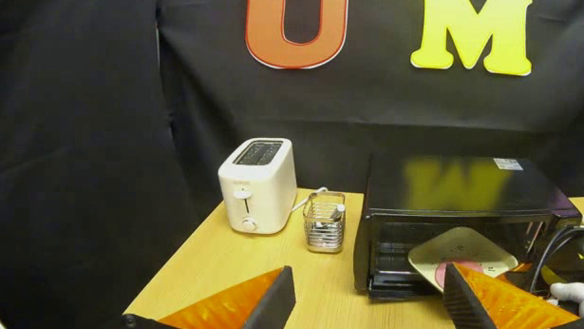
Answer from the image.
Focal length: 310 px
Operator: Which sits further from the lens, the dish or pixel (284, 55)? Format: JSON
Robot: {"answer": "pixel (284, 55)"}
Operator: Could you work out the distance between the white toaster located at (257, 183) and pixel (445, 62)? In millimetres, please. Format: JSON
Robot: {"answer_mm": 527}
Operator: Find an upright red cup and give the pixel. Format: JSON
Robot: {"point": null}
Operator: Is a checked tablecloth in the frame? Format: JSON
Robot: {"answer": false}
